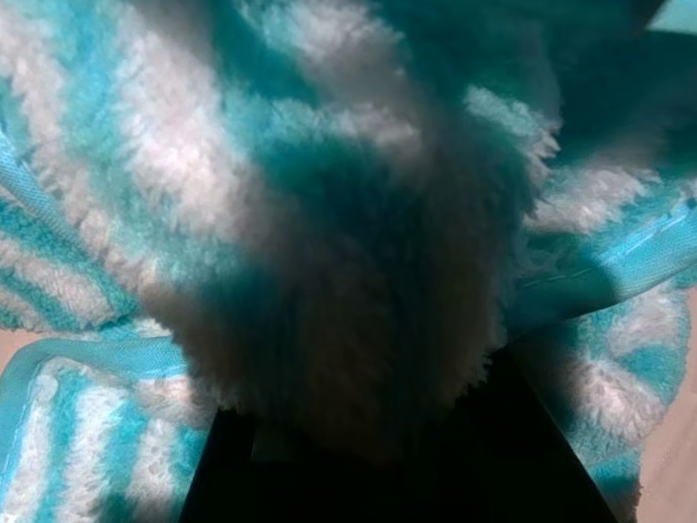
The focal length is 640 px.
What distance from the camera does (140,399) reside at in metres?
0.12

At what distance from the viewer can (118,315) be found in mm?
123

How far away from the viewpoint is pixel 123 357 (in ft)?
0.40

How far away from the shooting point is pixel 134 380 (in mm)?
121

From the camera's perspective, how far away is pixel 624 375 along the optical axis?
11.6 centimetres
